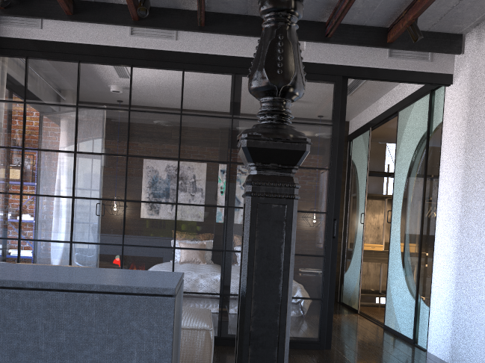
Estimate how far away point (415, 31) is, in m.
5.008
